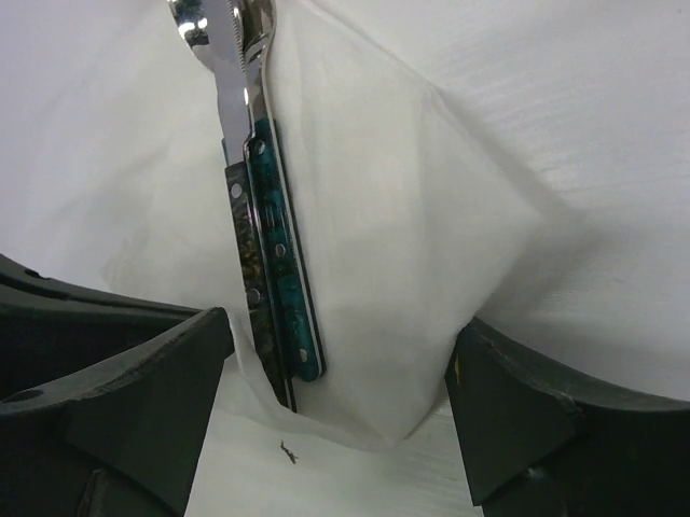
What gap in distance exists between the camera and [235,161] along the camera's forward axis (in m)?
0.188

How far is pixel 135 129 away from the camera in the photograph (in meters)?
0.271

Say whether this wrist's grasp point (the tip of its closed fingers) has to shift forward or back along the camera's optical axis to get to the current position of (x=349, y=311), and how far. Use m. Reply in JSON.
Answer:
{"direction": "forward", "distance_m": 0.027}

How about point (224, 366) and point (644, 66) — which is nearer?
point (644, 66)

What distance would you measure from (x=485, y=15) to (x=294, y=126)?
0.087 m

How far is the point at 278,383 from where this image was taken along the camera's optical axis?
18.3 centimetres

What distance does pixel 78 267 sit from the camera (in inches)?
13.26

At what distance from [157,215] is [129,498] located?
0.670 feet

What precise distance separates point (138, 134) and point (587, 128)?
25.3 centimetres

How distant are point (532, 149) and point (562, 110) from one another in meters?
0.013

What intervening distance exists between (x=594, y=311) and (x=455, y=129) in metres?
0.072

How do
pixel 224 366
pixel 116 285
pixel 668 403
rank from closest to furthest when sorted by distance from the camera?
1. pixel 668 403
2. pixel 224 366
3. pixel 116 285

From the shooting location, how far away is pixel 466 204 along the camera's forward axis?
14.4cm

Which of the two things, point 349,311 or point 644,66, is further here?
point 349,311

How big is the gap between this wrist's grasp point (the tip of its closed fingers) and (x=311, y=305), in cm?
3.8

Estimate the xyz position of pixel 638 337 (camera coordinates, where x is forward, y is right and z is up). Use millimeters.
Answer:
(116, 81, -21)

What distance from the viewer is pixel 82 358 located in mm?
155

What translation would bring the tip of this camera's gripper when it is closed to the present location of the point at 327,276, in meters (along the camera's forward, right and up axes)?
(0.033, -0.003, 0.013)

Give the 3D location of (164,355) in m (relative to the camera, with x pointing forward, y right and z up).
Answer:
(0.099, -0.043, -0.022)

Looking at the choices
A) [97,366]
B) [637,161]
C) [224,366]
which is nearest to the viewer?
[97,366]

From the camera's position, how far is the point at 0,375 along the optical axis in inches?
5.73

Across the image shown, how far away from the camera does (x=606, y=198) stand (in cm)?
11.9

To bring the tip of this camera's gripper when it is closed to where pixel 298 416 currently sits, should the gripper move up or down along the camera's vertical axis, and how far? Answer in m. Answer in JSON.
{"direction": "down", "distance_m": 0.050}

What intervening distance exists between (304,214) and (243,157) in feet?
0.119

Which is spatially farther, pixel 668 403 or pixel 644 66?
pixel 644 66

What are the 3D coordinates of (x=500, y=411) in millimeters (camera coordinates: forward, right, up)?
(91, 33, -32)

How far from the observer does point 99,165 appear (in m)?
0.304
